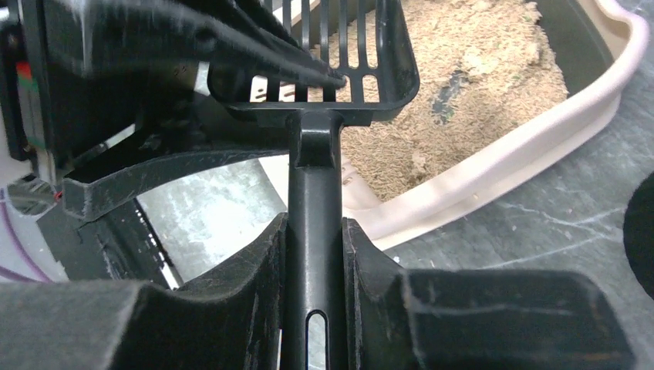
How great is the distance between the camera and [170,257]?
405mm

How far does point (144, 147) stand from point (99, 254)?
1.164 feet

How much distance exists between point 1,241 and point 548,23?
713mm

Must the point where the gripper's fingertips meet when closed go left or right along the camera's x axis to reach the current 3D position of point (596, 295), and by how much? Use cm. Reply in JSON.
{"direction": "right", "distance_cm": 3.2}

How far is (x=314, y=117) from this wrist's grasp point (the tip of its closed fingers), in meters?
0.047

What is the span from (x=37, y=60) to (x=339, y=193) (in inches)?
4.02

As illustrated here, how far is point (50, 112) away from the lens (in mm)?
103

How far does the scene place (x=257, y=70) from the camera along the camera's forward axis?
0.141m

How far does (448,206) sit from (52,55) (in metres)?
0.277

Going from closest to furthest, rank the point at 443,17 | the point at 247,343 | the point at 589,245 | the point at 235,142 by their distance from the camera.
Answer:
the point at 247,343, the point at 235,142, the point at 589,245, the point at 443,17

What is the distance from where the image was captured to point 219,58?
128 mm

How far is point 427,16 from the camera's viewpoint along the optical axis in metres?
0.392

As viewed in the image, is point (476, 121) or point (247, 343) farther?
point (476, 121)

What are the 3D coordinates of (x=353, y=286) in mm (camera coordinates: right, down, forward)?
(5, 27, 88)

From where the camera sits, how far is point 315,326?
0.114m

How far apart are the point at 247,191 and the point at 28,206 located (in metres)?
0.300

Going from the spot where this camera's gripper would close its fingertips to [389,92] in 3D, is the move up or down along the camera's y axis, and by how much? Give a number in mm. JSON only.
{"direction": "up", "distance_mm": 66}

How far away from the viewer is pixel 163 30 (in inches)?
4.18

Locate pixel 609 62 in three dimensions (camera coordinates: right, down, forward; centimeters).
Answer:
(25.6, -11.1, 30.6)

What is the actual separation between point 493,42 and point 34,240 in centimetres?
61.5

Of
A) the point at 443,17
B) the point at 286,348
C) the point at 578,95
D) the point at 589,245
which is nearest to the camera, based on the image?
the point at 286,348

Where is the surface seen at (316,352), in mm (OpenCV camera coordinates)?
(-6, 57, 113)

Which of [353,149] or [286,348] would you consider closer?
[286,348]

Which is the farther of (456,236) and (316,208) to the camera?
(456,236)

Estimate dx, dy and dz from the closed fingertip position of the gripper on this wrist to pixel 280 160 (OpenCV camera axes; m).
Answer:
(-0.045, -0.041, 0.175)

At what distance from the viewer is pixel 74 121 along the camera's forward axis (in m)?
0.114

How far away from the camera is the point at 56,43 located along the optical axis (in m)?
0.092
